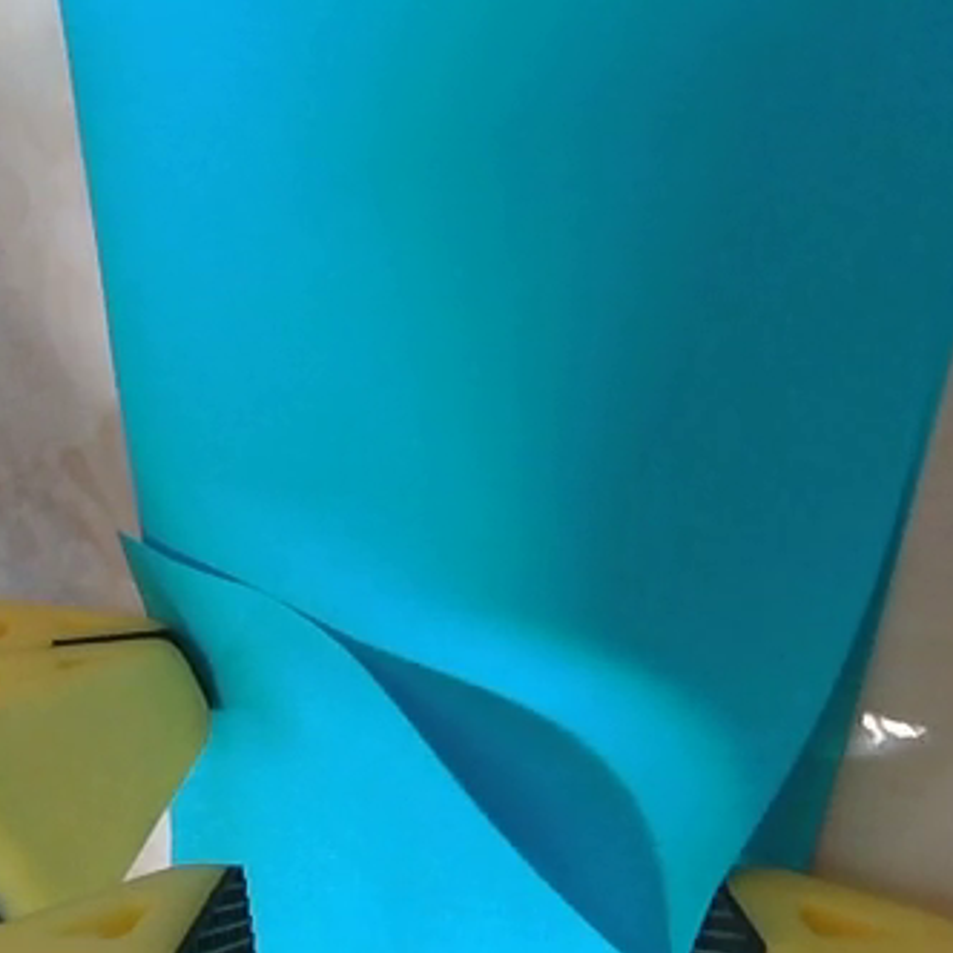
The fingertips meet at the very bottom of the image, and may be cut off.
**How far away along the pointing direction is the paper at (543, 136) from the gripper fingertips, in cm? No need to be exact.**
Approximately 2 centimetres.

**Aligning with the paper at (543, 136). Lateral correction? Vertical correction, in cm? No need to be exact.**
1 centimetre to the right, then 6 centimetres up.

